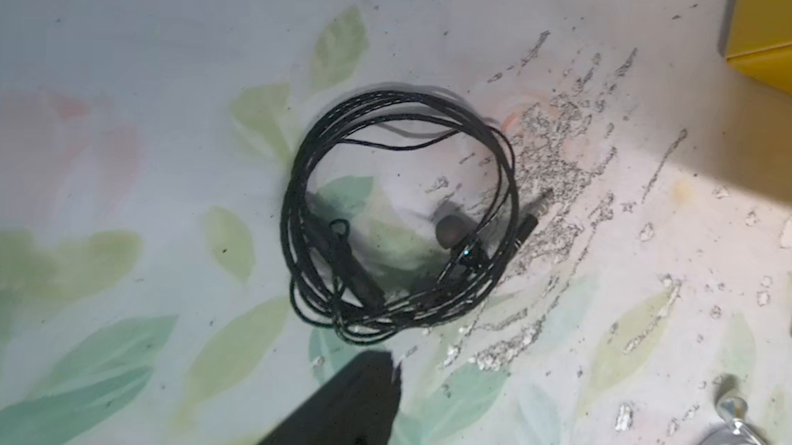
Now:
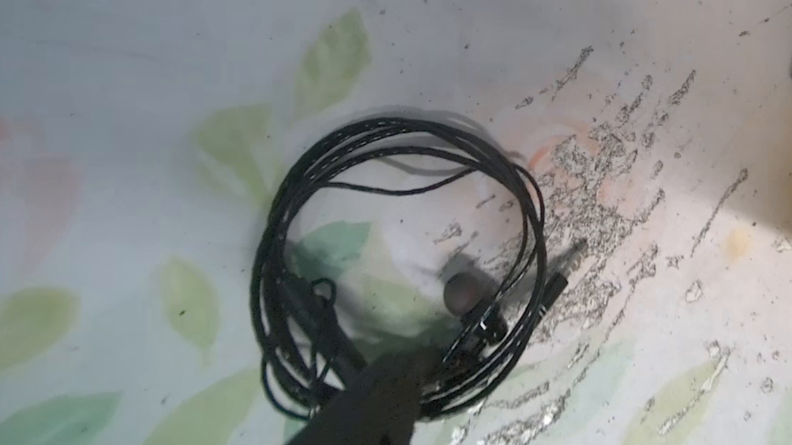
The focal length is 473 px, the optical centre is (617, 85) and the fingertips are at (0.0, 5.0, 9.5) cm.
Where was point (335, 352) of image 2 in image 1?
[351, 275]
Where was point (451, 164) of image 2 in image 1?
[438, 128]
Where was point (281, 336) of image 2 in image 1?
[306, 263]
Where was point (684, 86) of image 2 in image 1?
[628, 61]
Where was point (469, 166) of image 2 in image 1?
[453, 128]
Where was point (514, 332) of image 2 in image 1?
[494, 258]
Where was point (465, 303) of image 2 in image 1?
[453, 238]
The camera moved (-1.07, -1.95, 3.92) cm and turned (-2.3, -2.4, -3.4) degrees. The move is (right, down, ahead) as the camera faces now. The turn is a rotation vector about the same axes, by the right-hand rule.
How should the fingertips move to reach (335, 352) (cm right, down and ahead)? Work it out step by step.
Same point in image 1: (351, 275)
Lens distortion: small
With the camera's turn undone = (351, 275) rotated by (2.3, 2.4, 3.4) degrees = (370, 234)
Shift in y = 234 − 352 = -118 px
Pixels from centre = 234 − 85 = 149 px
Depth = (focal length × move down − pixels from centre × move ahead) ÷ shift = (473 × (-1.95) − 149 × 3.92) ÷ (-118) = (-922.35 − 584.08) ÷ (-118) = -1506.43 ÷ (-118) = 12.8 cm
Right of the camera ≈ -7.6 cm
Down from the camera ≈ 6.7 cm
From the fingertips = (right, down, depth) − fingertips = (-7.6, 6.7, 12.8) − (0.0, 5.0, 9.5) = (-7.6, 1.7, 3.3) cm
Would the fingertips close on that exact spot? no
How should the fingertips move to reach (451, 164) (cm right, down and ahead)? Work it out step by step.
Same point in image 1: (438, 128)
Lens distortion: small
With the camera's turn undone = (438, 128) rotated by (2.3, 2.4, 3.4) degrees = (459, 99)
Shift in y = 99 − 164 = -65 px
Pixels from centre = 99 − 85 = 14 px
Depth = (focal length × move down − pixels from centre × move ahead) ÷ shift = (473 × (-1.95) − 14 × 3.92) ÷ (-65) = (-922.35 − 54.88) ÷ (-65) = -977.23 ÷ (-65) = 15.0 cm
Right of the camera ≈ -5.2 cm
Down from the camera ≈ 2.3 cm
From the fingertips = (right, down, depth) − fingertips = (-5.2, 2.3, 15.0) − (0.0, 5.0, 9.5) = (-5.2, -2.7, 5.5) cm
Would the fingertips close on that exact spot? no
